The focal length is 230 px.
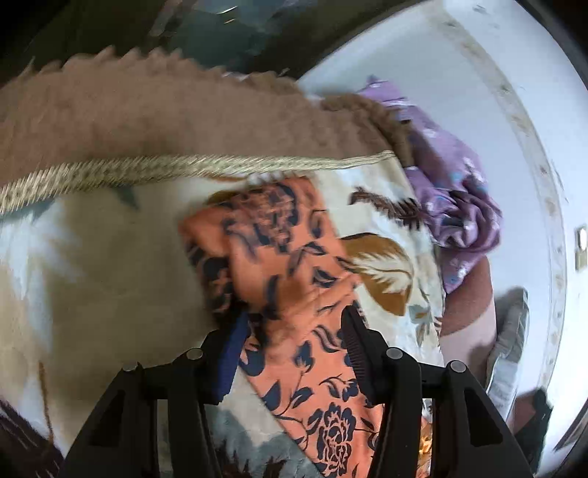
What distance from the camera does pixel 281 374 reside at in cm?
12.8

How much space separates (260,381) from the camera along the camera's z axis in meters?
0.12

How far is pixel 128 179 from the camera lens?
0.10 m

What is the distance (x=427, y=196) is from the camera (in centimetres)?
37.7

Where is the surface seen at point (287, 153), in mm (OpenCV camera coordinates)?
(-6, -100, 211)

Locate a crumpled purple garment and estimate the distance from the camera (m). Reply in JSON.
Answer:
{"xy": [452, 191], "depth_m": 0.362}

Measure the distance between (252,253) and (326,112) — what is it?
0.27 m

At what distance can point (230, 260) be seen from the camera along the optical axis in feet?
0.39

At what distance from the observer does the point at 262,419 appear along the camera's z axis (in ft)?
0.37

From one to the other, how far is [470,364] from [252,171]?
0.73 meters

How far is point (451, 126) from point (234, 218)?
775 millimetres

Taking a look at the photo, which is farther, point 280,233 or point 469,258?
point 469,258

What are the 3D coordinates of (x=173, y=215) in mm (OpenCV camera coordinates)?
(-67, -21, 113)

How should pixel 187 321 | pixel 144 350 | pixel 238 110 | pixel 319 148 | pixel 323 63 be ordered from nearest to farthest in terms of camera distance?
pixel 144 350, pixel 187 321, pixel 238 110, pixel 319 148, pixel 323 63

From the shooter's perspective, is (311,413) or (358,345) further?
(311,413)

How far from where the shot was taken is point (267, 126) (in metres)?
0.20

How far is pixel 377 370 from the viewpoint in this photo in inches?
2.79

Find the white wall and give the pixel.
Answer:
(478, 74)

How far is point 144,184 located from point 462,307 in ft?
2.16
